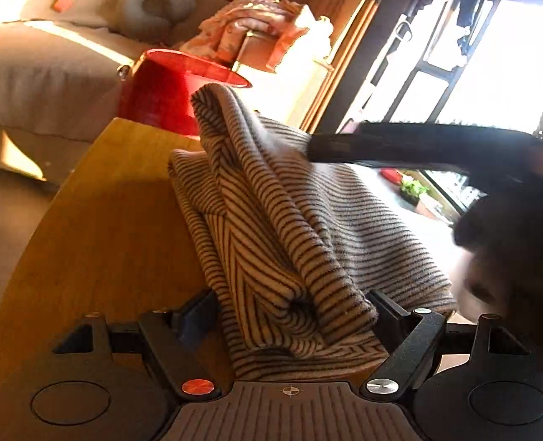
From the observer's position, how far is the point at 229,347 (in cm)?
14.2

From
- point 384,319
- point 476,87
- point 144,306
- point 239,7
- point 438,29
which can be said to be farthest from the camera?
point 438,29

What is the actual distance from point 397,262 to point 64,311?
0.176m

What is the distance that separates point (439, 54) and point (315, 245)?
349.0 centimetres

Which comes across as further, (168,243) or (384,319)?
(168,243)

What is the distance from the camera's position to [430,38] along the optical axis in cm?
267.5

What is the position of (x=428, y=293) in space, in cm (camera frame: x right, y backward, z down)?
(9.1, -16.3, 4.3)

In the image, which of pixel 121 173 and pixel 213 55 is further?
pixel 213 55

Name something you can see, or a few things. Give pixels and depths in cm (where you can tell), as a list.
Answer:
- red bucket (163, 87): 44.0 cm
- wooden table (113, 229): 17.6 cm
- bright window (498, 71)
- beige-covered sofa (17, 58)

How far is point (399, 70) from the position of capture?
321.8 centimetres

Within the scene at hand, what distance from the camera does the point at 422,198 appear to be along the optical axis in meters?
2.183

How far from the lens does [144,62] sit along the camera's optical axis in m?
0.446

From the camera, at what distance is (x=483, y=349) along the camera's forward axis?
0.213 feet

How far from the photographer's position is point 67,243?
15.0 centimetres

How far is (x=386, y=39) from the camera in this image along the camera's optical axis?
116.4 cm

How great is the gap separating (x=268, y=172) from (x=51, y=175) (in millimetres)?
911

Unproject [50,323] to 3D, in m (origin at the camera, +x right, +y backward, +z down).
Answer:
(-0.103, -0.112, 0.047)

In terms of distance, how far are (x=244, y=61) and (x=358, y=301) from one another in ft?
2.379
